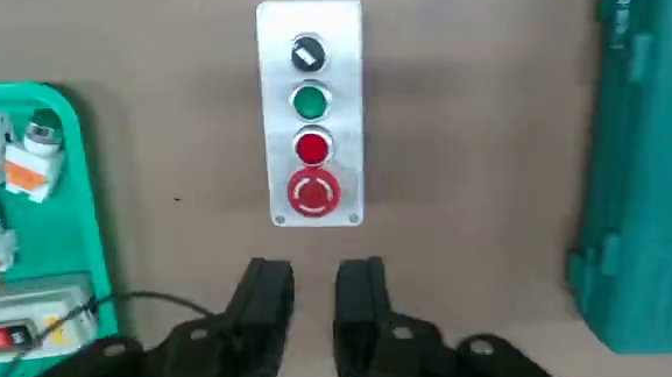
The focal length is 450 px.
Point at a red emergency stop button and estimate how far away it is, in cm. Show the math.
Position in the image: (313, 189)
Endpoints: (288, 192), (340, 192)
Apparent size = 340 - 288 = 52 px
Actual size ≈ 3.8 cm
Distance = focal length × actual size / apparent size = 450 × 3.8 / 52 = 32.9 cm
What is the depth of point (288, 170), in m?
0.333
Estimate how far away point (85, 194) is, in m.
0.394
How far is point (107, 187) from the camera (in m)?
0.420
